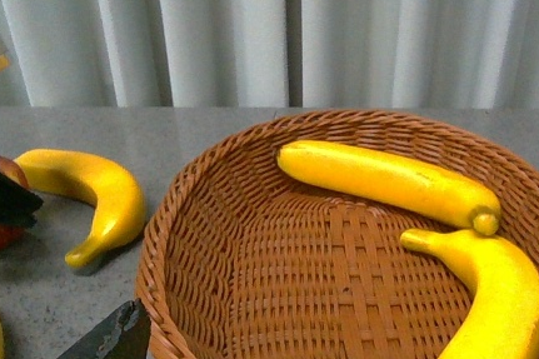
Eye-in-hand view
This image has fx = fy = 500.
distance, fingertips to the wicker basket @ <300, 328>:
201mm
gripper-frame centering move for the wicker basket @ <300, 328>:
5mm left, 144mm down
